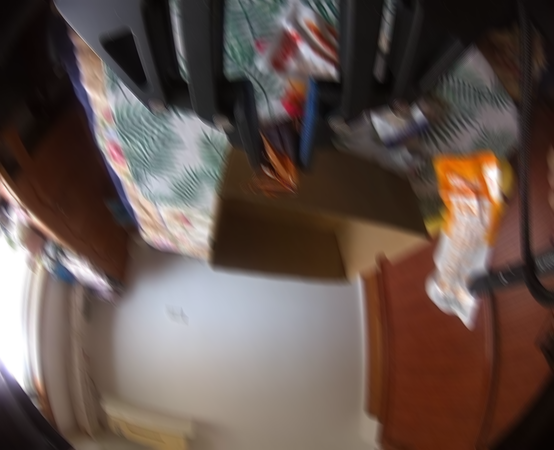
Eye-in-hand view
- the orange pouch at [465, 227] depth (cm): 13.9
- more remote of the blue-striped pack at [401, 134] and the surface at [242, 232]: surface at [242, 232]
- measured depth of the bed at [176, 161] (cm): 30.8
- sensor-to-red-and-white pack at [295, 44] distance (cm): 13.6
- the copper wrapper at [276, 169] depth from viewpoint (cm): 11.3
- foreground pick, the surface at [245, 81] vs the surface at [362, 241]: surface at [245, 81]
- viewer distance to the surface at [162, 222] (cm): 100.3
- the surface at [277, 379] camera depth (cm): 158.4
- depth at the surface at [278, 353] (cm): 172.8
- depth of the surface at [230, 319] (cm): 178.9
